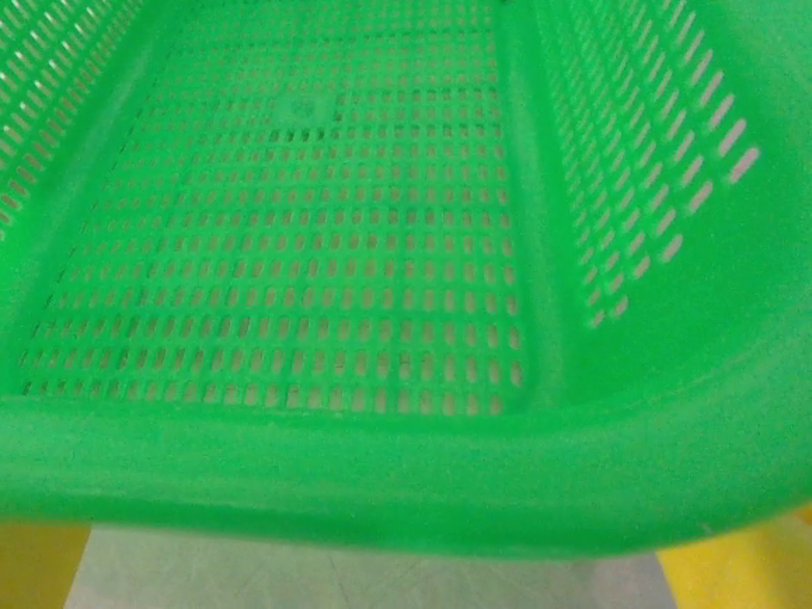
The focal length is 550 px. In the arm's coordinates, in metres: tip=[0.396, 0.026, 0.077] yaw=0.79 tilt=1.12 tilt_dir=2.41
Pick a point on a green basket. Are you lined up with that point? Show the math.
Green basket: at (401, 243)
Spot straight below the gripper: (391, 560)
Gap right in the picture ≈ 0.008 m
Gap up in the picture ≈ 0.102 m
Picture right, in the arm's axes = (cos(yaw), sin(yaw)) = (cos(0.79), sin(0.79)) = (0.704, 0.710)
Picture up, in the arm's axes = (-sin(yaw), cos(yaw)) = (-0.710, 0.704)
Move = gap right * picture right + gap up * picture up = 0.008 * (0.704, 0.710) + 0.102 * (-0.710, 0.704) = (-0.067, 0.077) m
Target = tip + move = (0.396, 0.026) + (-0.067, 0.077) = (0.329, 0.103) m
Length of the move = sqrt((-0.067)^2 + 0.077^2) = 0.102 m
Lined up (within 0.02 m)? 0.102 >= 0.02, so no
